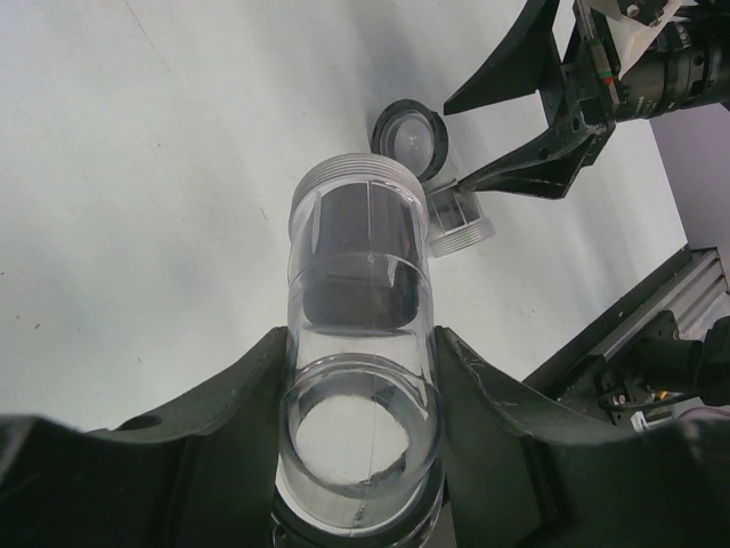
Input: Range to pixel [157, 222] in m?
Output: 0.28 metres.
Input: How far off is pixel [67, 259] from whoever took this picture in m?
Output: 0.25 metres.
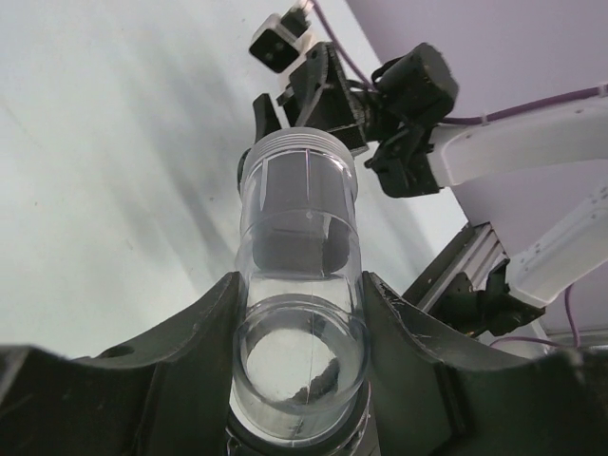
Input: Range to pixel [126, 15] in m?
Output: 0.42 metres.
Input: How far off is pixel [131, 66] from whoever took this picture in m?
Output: 0.41 metres.
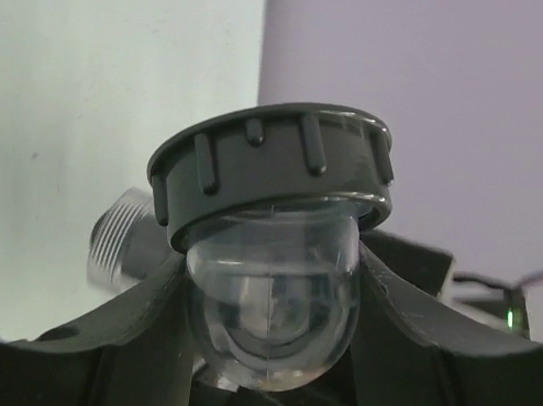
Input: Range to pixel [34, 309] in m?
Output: 0.33 metres.
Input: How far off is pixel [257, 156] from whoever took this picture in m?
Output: 0.10 metres.
